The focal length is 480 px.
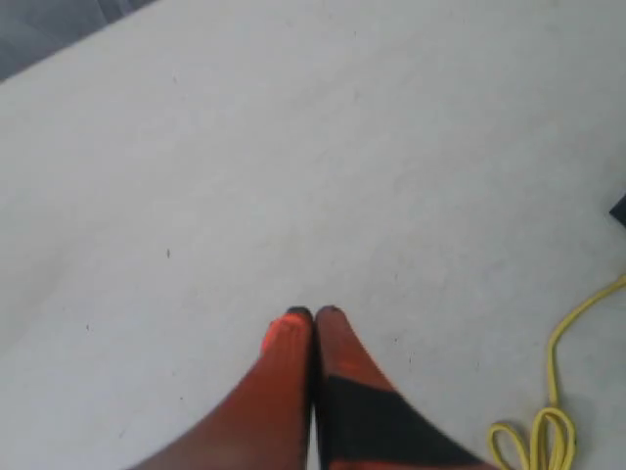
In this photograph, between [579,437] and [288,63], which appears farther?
[288,63]

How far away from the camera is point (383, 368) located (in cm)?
36.4

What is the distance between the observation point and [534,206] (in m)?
0.392

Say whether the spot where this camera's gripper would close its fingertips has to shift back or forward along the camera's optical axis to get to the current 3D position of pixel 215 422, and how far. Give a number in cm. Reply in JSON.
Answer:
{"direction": "back", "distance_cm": 5.1}

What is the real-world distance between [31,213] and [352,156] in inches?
11.28

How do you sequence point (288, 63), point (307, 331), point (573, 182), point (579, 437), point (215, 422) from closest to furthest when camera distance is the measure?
point (215, 422)
point (307, 331)
point (579, 437)
point (573, 182)
point (288, 63)

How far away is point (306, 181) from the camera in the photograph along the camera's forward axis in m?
0.415

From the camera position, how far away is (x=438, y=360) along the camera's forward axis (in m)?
0.362

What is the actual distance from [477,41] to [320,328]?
1.355 ft

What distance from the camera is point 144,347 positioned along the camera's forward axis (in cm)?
38.4

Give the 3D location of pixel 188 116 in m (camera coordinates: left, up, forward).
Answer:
(0.113, 0.089, 0.444)

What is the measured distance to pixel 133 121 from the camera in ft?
1.467

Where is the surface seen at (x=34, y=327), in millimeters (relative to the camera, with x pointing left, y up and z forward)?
(225, -93, 396)

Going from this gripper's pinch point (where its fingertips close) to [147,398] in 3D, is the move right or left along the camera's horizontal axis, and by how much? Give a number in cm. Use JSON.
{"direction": "left", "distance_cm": 12.7}

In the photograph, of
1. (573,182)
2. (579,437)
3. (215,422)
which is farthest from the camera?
(573,182)

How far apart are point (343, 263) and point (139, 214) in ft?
0.597

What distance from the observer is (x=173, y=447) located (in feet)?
0.202

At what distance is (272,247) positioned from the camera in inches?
15.75

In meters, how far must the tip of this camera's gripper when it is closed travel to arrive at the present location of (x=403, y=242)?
0.282

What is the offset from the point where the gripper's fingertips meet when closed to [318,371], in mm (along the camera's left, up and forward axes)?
(0, 2, -27)

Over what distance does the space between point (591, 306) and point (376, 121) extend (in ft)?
0.733

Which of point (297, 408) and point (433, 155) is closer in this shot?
point (297, 408)

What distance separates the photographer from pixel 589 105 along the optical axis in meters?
0.414

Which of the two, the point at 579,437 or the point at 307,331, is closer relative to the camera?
the point at 307,331

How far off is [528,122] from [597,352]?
189 millimetres

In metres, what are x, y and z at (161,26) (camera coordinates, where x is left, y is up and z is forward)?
(0.147, 0.183, 0.476)

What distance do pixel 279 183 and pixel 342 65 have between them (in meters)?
0.128
